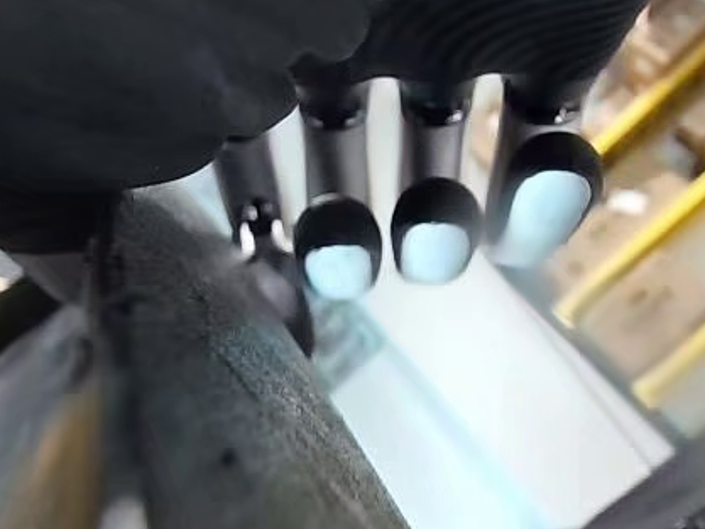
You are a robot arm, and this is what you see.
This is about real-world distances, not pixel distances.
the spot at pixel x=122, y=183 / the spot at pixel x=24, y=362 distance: 26 millimetres
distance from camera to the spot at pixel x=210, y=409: 54 millimetres
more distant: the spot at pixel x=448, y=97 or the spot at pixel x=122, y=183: The spot at pixel x=448, y=97
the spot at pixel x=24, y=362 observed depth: 60 millimetres
